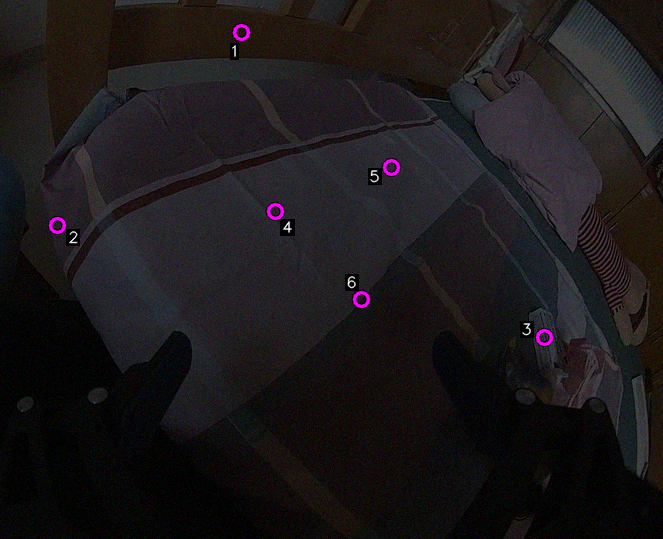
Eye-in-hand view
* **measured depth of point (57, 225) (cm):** 16.4
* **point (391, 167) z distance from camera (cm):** 34.4
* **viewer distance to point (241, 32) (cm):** 25.5
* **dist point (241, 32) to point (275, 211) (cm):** 24.1
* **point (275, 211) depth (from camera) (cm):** 22.5
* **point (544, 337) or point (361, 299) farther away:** point (544, 337)
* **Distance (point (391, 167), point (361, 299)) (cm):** 19.7
